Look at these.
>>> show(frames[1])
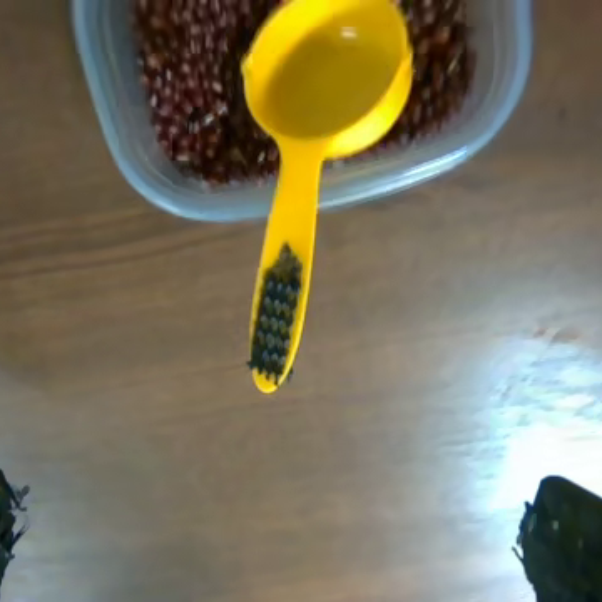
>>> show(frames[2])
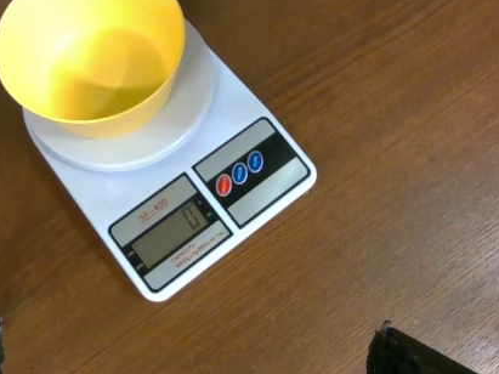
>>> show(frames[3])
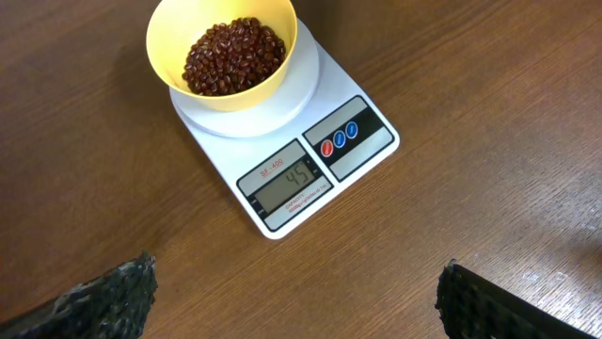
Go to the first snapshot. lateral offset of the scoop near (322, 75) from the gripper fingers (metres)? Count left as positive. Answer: -0.018
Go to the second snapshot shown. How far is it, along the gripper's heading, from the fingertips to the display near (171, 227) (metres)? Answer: 0.168
